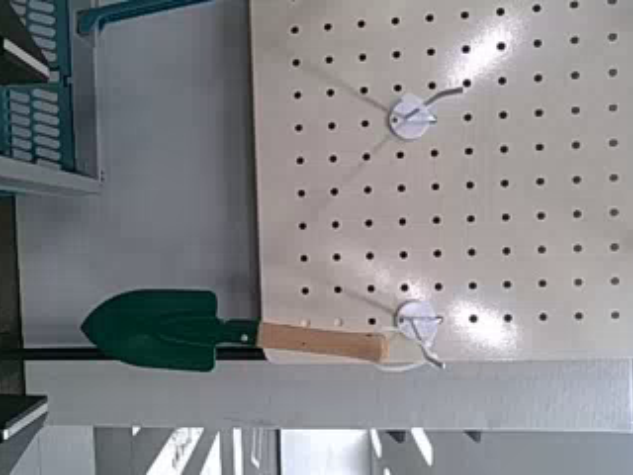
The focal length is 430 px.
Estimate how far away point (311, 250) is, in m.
0.382
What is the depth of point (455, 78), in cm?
36.5
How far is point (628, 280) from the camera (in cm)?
35.7
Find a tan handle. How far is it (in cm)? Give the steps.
Position in the image: (364, 347)
Edge pixels: (258, 336), (386, 348)
Size in pixels = √((386 − 258)² + (348 − 336)²) = 129 px
True size ≈ 8.9 cm
Depth = focal length × true size / size in pixels = 430 × 8.9 / 129 = 29.7 cm
